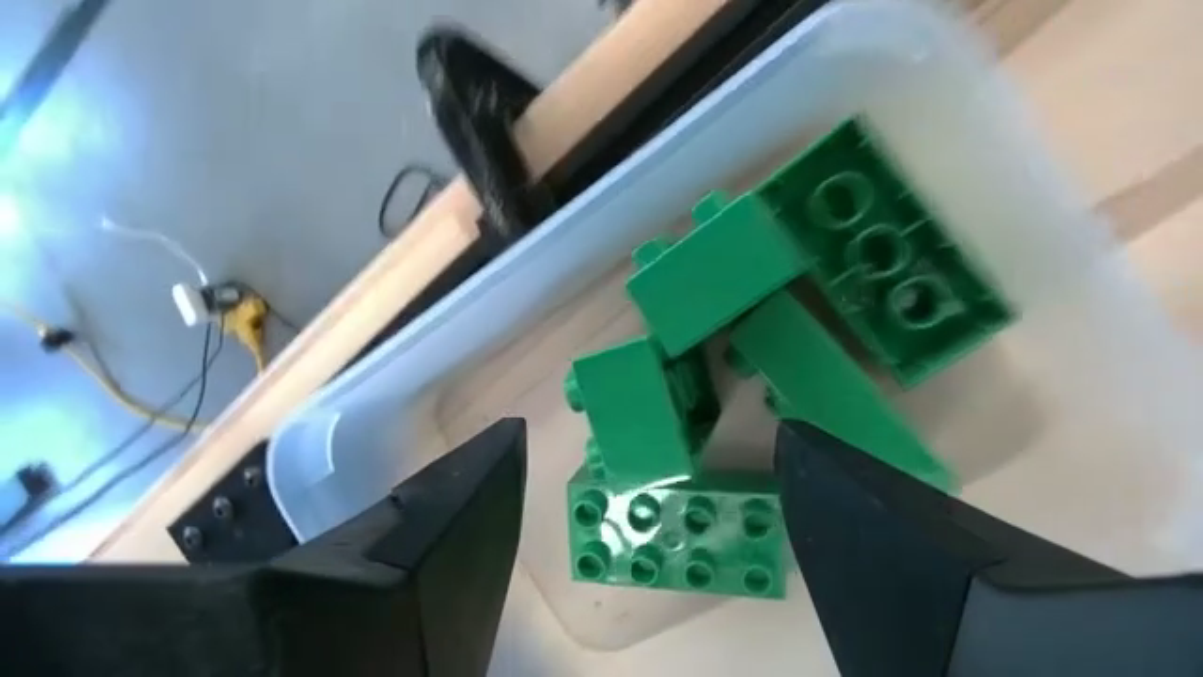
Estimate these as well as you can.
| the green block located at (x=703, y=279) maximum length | 3.2 cm |
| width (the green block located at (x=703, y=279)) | 1.9 cm |
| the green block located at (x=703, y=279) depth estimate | 12.2 cm |
